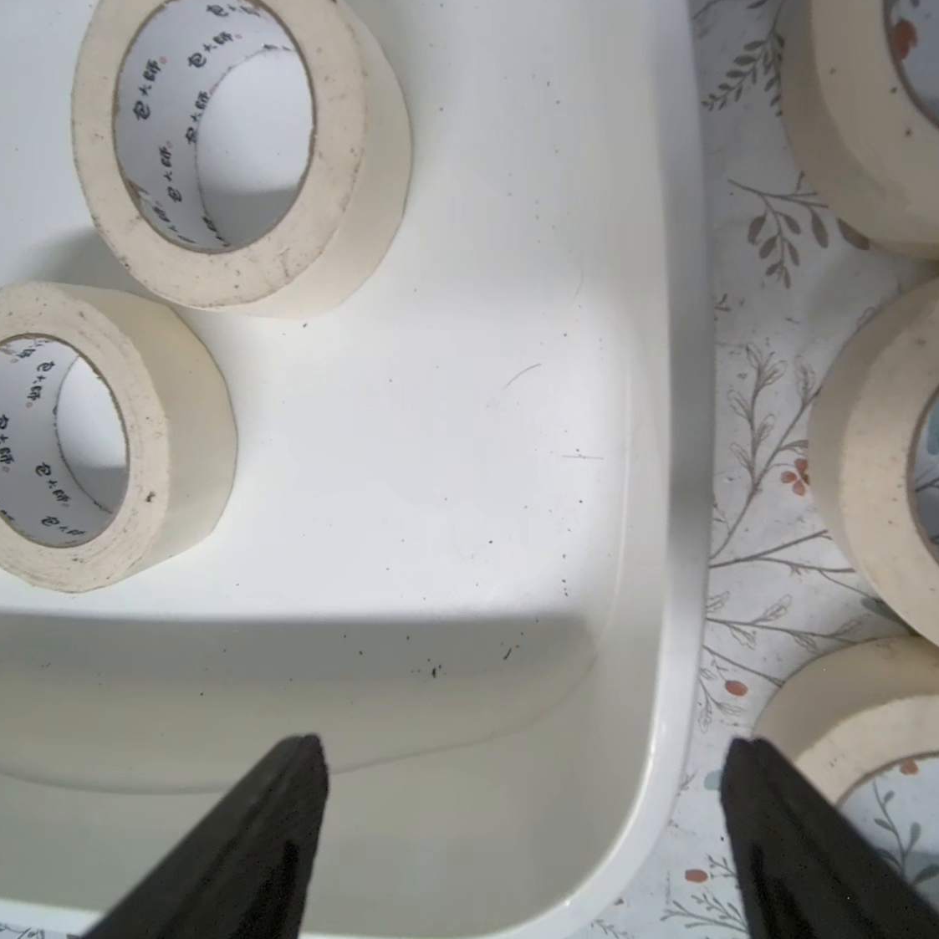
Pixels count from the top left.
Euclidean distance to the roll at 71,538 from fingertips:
0.25 meters
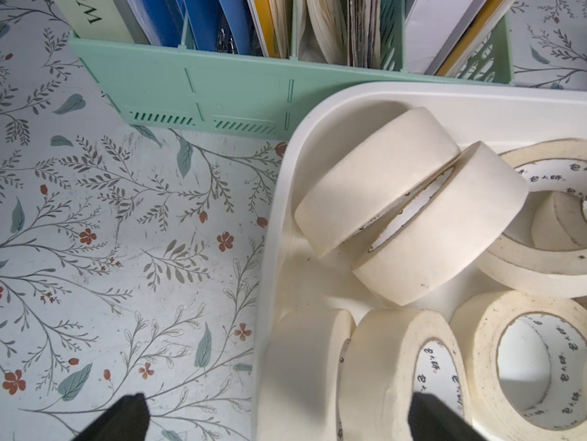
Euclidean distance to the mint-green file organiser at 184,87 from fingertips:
0.23 meters
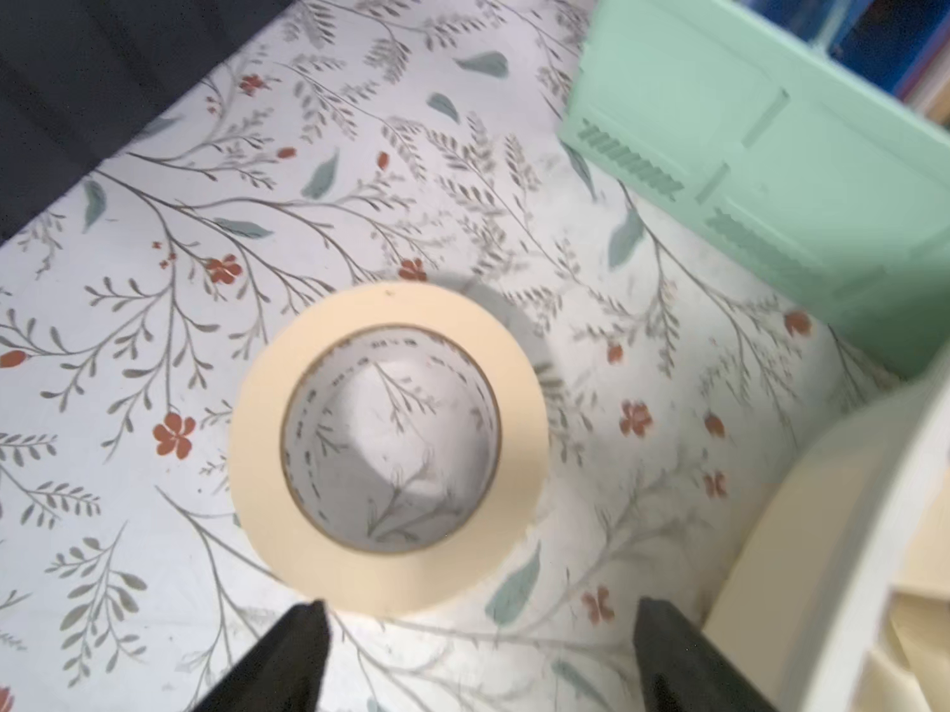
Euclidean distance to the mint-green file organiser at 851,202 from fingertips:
0.21 meters
